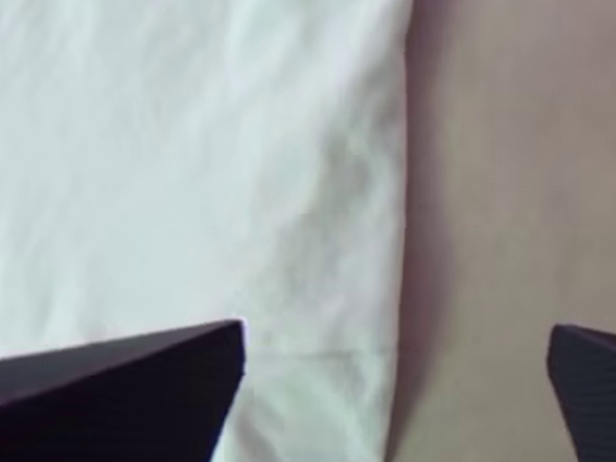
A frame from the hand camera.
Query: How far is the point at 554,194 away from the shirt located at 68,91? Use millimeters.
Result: It comes to 147 millimeters.
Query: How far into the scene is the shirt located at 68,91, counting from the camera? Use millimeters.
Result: Its depth is about 187 millimeters.
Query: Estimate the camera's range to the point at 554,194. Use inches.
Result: 6 inches, roughly.
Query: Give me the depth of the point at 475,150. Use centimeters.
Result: Approximately 15 centimeters.
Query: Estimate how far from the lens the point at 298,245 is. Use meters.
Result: That's 0.17 meters.
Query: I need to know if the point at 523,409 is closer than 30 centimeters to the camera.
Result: yes
